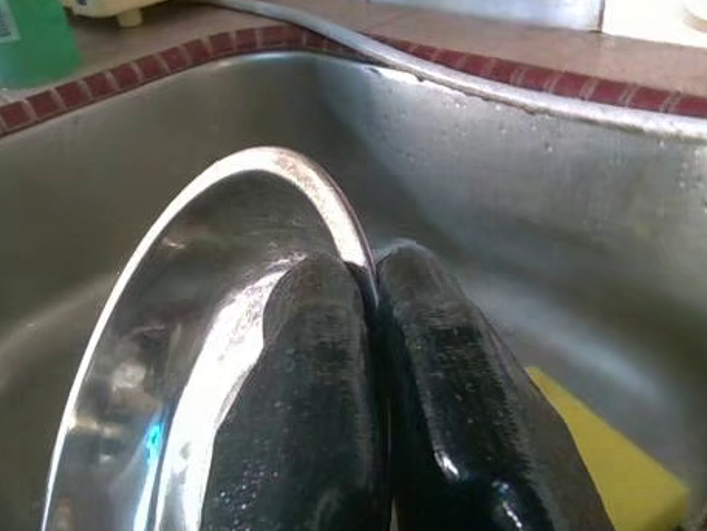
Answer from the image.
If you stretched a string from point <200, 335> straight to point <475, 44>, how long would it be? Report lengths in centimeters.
It's about 26.9 cm.

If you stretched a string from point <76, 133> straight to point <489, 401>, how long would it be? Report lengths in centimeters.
It's about 40.2 cm.

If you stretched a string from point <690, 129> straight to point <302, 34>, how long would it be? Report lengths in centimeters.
It's about 27.2 cm.

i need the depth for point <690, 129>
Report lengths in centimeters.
It's 26.2 cm away.

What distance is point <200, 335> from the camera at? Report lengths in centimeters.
It's 19.6 cm away.

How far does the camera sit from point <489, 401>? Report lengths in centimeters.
Looks like 6.4 cm.

